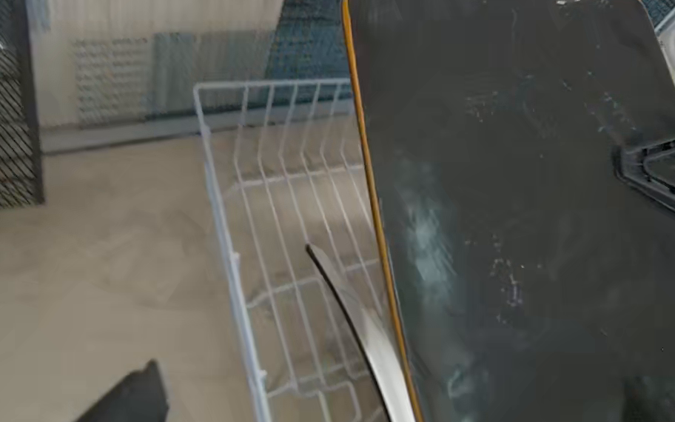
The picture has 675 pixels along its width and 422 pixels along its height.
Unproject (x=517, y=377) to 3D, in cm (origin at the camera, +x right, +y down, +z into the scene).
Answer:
(7.3, 6.0, 20.5)

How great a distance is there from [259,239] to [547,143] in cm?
35.3

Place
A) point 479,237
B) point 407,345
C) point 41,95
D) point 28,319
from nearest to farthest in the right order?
point 407,345 → point 479,237 → point 28,319 → point 41,95

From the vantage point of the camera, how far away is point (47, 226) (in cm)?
48.0

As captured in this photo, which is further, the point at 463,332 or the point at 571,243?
the point at 571,243

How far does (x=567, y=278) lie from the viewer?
8.91 inches

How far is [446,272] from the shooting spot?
206 mm

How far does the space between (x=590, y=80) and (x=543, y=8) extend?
0.05 meters

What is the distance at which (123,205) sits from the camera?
512 mm

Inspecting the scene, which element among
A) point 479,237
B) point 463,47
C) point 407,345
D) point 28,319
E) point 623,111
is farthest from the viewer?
point 28,319

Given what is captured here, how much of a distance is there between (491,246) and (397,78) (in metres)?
0.08

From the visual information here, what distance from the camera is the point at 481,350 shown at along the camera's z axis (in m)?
0.20

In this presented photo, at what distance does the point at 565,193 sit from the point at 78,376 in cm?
38.7

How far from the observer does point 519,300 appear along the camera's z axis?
0.705 ft

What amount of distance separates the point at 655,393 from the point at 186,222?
1.561 ft

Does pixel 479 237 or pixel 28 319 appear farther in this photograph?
pixel 28 319

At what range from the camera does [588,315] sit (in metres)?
0.23

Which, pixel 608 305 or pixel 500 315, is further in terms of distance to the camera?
pixel 608 305

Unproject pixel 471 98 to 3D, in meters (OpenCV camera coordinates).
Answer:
(0.066, -0.052, 0.233)

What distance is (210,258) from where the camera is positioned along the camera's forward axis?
20.18 inches

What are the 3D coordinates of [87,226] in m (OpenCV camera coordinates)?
(-0.225, 0.008, 0.492)

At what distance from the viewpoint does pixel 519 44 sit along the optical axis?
25.0 centimetres

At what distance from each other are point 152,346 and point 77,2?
0.933ft
